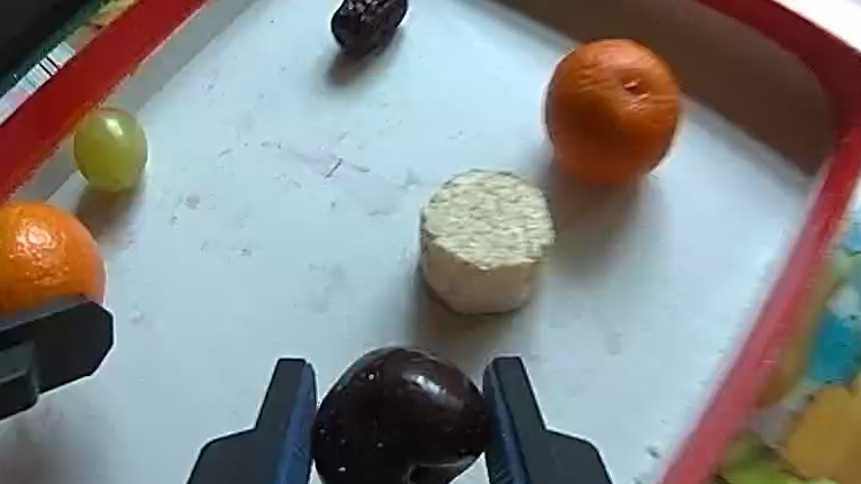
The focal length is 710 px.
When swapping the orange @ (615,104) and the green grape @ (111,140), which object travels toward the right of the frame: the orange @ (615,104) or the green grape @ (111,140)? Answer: the green grape
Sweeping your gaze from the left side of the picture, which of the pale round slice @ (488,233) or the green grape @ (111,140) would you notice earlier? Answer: the green grape
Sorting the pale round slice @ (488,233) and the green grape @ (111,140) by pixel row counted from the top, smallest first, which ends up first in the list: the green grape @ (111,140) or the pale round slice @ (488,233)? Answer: the green grape
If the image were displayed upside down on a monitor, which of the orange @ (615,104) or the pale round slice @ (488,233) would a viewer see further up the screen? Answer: the pale round slice
